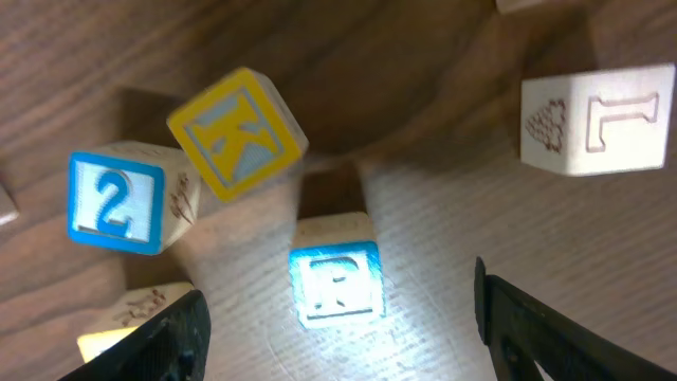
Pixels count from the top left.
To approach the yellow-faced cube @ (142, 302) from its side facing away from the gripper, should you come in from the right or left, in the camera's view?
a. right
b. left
b
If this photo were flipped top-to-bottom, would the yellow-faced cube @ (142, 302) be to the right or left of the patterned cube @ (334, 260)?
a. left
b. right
a
